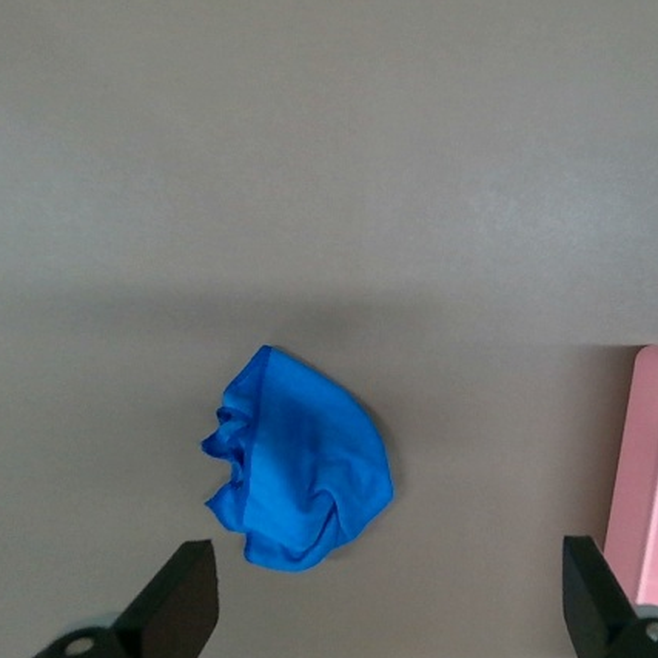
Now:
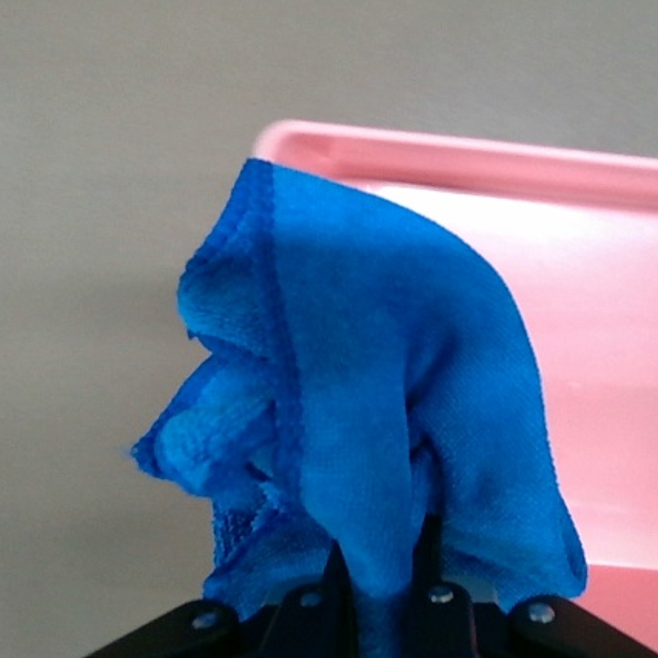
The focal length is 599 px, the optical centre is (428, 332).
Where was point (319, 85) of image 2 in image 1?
[635, 282]
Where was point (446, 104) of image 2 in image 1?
out of view
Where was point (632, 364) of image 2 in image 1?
out of view
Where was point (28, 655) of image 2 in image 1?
out of view
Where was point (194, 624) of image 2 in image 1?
on the gripper
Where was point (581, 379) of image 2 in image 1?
out of view
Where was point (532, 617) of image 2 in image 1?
on the gripper
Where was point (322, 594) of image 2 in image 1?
on the gripper
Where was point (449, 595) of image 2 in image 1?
on the gripper
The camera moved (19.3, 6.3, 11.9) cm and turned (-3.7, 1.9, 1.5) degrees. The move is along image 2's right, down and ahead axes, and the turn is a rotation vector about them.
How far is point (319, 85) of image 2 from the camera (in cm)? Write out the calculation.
In image 1: (635, 282)
Lens distortion: small
With the camera's turn undone = (635, 282) rotated by (3.7, -1.9, -1.5) degrees = (613, 238)
Parallax in x = 613 - 319 = 294 px
Pixels from centre = 613 - 428 = 185 px
Depth = (focal length · move right - pixels from centre · move ahead) / parallax = (599 · 19.3 - 185 · 11.9) / 294 = (11560.7 - 2201.5) / 294 = 9359.2 / 294 = 31.8 cm
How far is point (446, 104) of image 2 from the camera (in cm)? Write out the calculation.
In image 1: out of view, so can't triangulate
Depth ≈ 31.8 cm
